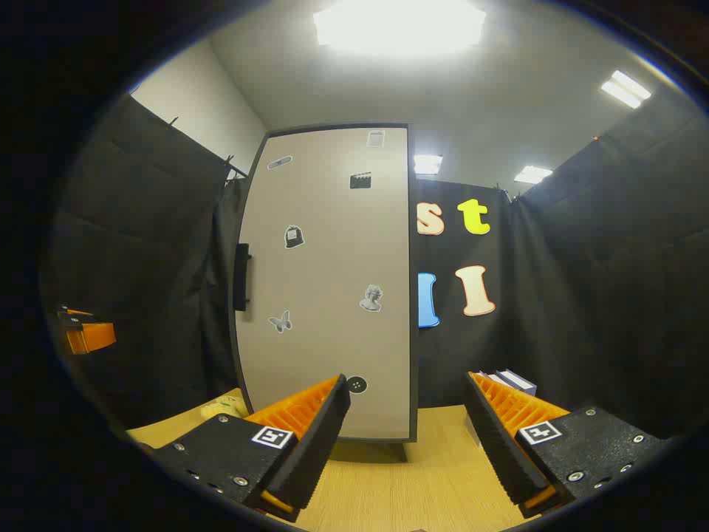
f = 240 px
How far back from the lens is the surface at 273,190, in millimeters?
roughly 485 millimeters
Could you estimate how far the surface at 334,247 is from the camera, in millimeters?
roughly 434 millimeters
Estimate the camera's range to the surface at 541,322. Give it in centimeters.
roughly 83.1 centimeters
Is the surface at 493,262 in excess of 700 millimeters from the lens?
yes
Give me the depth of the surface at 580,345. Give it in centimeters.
roughly 55.0 centimeters
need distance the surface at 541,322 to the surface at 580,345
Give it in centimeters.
roughly 28.6 centimeters
